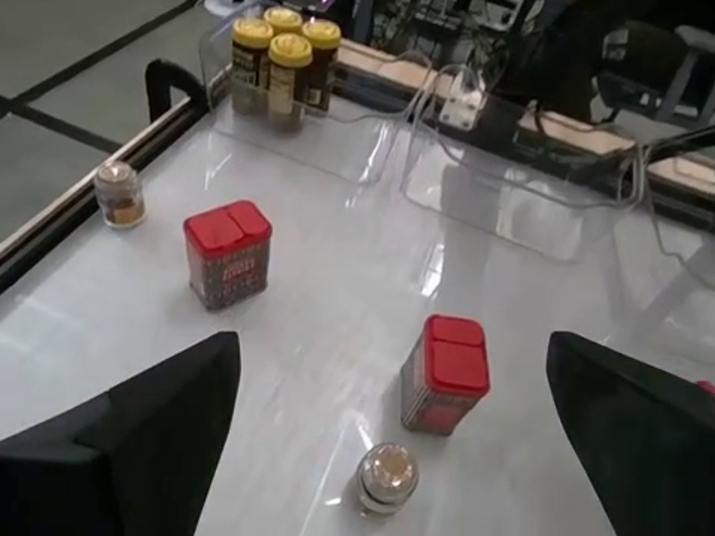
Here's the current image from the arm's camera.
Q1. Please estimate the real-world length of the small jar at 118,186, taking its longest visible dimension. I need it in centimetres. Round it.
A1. 6 centimetres

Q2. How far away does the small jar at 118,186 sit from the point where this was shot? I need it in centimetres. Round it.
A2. 45 centimetres

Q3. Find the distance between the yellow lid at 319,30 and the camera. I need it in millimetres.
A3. 589 millimetres

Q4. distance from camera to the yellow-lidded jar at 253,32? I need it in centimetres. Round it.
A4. 56 centimetres

